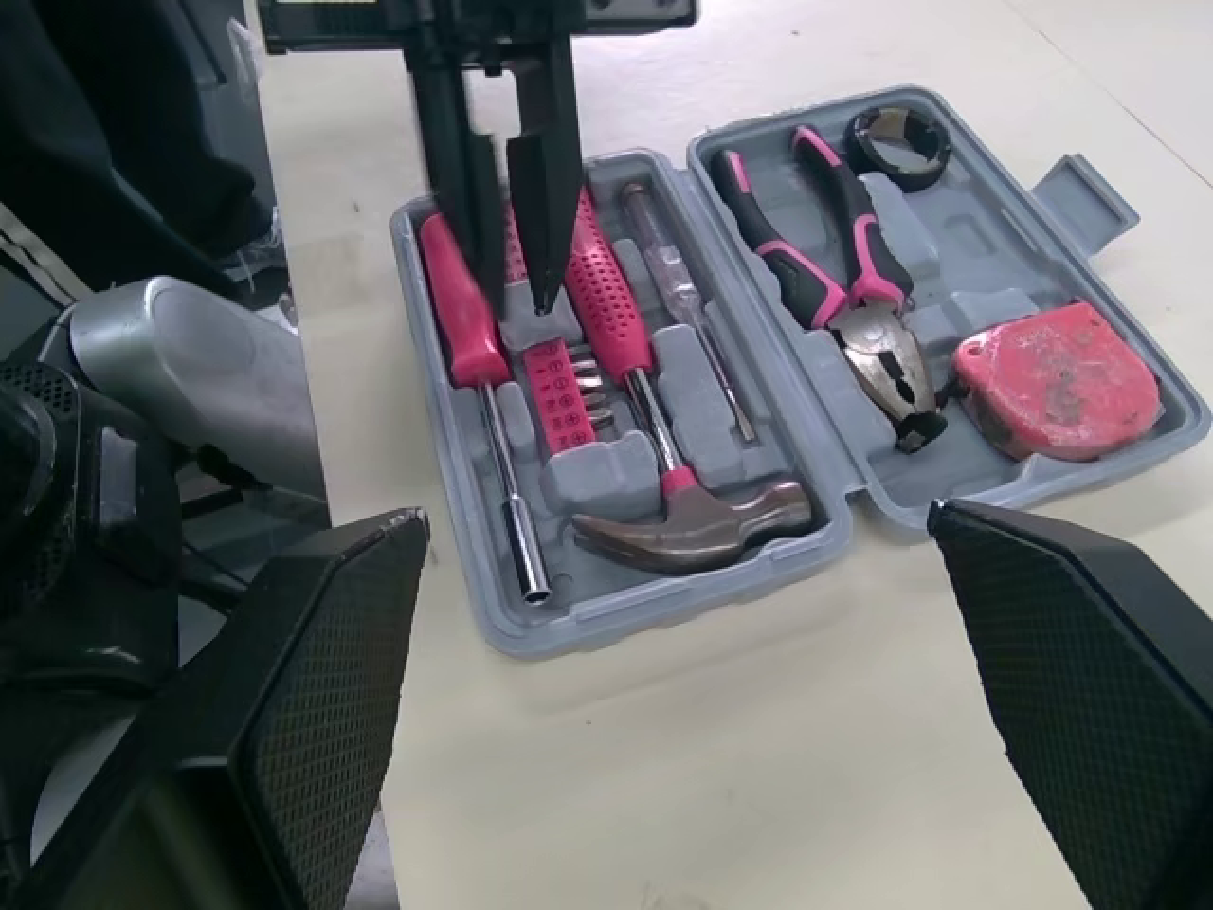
Work out which of the black tape roll and the hammer is closer to the camera. Tell me briefly. Answer: The hammer, by the look of it.
The red tape measure: how wide? Tell me briefly. Answer: Looks like 6.0 cm.
Along the viewing direction, how far away is the red tape measure? Answer in a sentence. Answer: The camera is 25.4 cm from the red tape measure.
